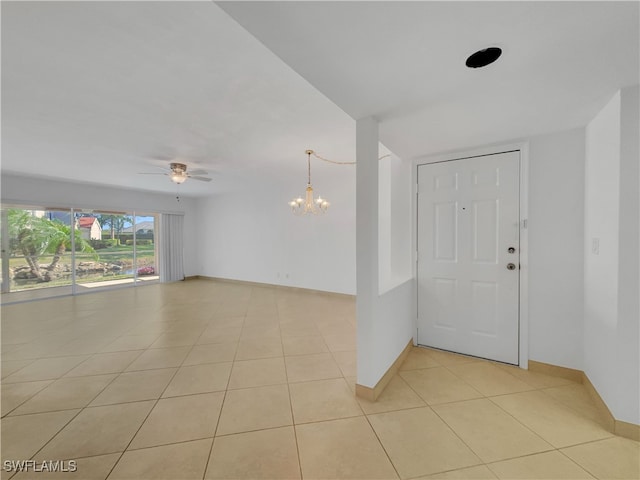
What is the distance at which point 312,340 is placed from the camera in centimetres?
316

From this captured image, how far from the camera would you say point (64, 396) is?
2061mm

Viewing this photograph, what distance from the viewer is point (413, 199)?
2955mm

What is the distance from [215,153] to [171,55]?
6.93ft

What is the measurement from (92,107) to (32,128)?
122cm

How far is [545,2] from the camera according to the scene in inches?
40.4

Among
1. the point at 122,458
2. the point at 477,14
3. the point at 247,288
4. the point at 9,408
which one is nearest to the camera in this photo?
the point at 477,14

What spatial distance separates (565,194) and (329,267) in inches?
154

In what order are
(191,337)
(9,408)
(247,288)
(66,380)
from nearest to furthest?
1. (9,408)
2. (66,380)
3. (191,337)
4. (247,288)

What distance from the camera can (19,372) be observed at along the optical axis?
2.42 metres

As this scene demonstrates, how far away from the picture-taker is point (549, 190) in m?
2.34

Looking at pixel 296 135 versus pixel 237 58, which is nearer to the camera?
pixel 237 58

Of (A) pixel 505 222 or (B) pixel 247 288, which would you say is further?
(B) pixel 247 288

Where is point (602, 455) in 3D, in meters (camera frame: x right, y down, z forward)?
(1.71, 1.31, 1.49)

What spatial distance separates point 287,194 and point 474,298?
4547mm

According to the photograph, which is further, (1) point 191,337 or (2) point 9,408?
(1) point 191,337

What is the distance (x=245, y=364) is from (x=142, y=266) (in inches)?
276

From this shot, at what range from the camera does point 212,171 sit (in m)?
4.75

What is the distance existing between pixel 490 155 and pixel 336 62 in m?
2.07

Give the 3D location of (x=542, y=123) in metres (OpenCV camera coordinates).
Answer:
(1.93, -1.01, 2.13)

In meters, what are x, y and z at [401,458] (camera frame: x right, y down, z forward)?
(0.49, 1.31, 1.48)

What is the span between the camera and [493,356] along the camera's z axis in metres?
2.59

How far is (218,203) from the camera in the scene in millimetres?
7387
